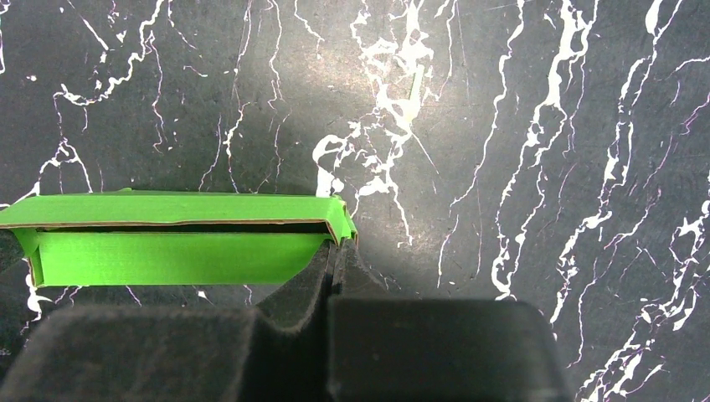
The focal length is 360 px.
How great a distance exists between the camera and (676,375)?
307mm

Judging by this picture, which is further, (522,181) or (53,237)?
(522,181)

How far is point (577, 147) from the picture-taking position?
245 millimetres

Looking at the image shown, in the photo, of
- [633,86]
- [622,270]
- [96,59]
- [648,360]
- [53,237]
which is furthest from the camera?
[648,360]

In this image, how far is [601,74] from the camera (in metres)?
0.235

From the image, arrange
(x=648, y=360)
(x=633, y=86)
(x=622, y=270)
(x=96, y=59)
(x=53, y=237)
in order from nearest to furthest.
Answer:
(x=53, y=237) → (x=96, y=59) → (x=633, y=86) → (x=622, y=270) → (x=648, y=360)

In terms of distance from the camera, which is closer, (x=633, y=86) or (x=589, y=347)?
(x=633, y=86)

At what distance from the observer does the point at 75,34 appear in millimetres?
190

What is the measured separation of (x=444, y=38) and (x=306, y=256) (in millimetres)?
157

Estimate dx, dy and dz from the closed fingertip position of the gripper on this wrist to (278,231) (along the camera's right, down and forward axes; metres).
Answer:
(-0.024, -0.007, 0.001)

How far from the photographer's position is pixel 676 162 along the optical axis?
0.847 feet

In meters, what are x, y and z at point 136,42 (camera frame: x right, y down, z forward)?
(-0.119, -0.088, 0.195)

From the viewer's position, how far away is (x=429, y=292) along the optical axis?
25.6 centimetres

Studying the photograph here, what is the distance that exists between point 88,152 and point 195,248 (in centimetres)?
11.8

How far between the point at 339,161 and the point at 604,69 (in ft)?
0.600

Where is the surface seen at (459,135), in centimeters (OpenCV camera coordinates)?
(6.6, -4.4, 23.2)

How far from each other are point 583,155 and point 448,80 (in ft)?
0.362

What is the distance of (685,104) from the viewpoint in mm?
248

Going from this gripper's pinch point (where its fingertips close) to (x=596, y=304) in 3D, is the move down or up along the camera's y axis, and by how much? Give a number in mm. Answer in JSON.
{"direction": "down", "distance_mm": 59}

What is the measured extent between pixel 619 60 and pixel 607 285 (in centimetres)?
16.2

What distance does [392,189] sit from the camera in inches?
9.22

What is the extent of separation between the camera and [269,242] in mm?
145

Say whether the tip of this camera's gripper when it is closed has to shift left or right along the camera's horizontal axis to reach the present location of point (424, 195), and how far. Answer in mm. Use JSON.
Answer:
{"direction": "right", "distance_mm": 53}

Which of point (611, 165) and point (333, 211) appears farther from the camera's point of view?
point (611, 165)

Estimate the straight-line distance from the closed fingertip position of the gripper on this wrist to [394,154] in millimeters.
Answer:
99

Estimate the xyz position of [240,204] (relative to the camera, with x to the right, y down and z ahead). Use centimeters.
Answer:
(-4.5, 0.0, 14.2)

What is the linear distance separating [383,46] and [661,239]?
0.254m
